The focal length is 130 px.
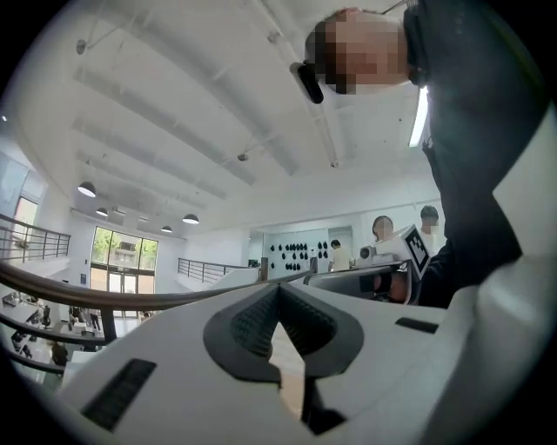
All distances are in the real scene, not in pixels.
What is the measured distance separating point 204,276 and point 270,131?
5497 mm

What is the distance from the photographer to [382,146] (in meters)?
2.272

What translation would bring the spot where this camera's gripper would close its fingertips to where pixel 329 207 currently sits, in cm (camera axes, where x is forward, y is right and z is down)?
(283.9, 120.4, -34.8)

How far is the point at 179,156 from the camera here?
2937 mm

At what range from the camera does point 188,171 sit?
3.550m

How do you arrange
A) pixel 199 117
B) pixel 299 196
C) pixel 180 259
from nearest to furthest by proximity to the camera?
pixel 199 117, pixel 299 196, pixel 180 259

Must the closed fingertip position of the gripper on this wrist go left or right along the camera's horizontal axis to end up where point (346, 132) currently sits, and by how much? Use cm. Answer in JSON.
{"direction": "right", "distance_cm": 138.5}

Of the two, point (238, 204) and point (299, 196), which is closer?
point (299, 196)

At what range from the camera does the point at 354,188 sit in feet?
8.994

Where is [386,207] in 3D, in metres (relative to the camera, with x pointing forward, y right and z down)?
(2.282, 2.277, -0.263)

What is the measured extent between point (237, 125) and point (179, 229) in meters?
5.897

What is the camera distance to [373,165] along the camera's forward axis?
2.606 metres

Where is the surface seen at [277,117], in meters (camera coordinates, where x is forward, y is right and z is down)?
(2.137, -0.004, -1.944)

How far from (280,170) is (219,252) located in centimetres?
359.2

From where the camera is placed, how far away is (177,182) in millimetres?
3812

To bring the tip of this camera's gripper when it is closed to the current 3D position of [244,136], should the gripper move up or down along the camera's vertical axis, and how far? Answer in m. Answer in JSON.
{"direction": "up", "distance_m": 1.911}

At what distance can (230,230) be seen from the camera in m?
4.597

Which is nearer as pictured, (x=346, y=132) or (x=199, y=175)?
(x=346, y=132)

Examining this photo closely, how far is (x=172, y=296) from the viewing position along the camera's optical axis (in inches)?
20.52

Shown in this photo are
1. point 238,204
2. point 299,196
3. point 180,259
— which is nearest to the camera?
point 299,196

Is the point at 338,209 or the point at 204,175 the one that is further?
the point at 204,175

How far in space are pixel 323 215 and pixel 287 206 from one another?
3.334 ft

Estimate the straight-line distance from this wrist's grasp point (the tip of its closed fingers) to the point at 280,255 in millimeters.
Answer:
5531

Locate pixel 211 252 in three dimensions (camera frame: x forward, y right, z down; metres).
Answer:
(4.839, -2.593, 1.298)

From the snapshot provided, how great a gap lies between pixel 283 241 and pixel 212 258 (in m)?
2.949

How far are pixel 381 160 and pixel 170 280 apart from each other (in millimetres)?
9397

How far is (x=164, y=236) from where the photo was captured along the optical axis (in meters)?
5.224
